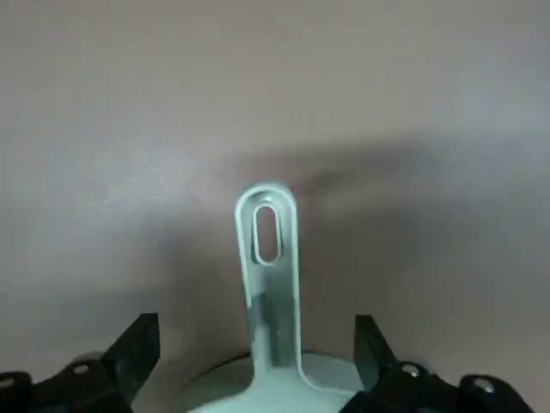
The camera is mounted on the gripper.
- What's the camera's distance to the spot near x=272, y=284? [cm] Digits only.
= 19.2
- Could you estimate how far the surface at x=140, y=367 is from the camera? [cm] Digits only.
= 12.2
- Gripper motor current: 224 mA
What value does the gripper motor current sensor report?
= 224 mA
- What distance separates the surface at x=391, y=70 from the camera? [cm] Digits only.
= 25.6
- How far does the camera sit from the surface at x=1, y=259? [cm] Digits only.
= 25.4
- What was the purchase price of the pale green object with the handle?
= The purchase price of the pale green object cannot be determined from the photograph.
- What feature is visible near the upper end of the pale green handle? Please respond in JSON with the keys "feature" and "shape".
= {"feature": "hole", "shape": "elongated oval"}
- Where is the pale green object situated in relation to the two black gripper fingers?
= The pale green object is situated between the two black gripper fingers.
